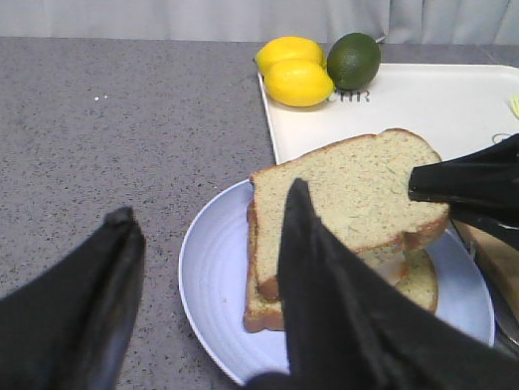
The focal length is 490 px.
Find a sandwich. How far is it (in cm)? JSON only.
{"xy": [357, 175], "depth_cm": 35.2}
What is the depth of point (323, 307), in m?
0.091
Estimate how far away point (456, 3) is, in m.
0.751
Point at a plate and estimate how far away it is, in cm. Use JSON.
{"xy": [212, 267], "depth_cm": 38.3}
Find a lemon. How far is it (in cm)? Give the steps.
Pixel: (297, 83)
Edges: (263, 83), (332, 83)
Apparent size = 332 - 263 = 69 px
True size ≈ 8.2 cm
Distance = focal length × true size / apparent size = 490 × 8.2 / 69 = 58.2 cm
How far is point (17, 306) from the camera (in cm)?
7.2
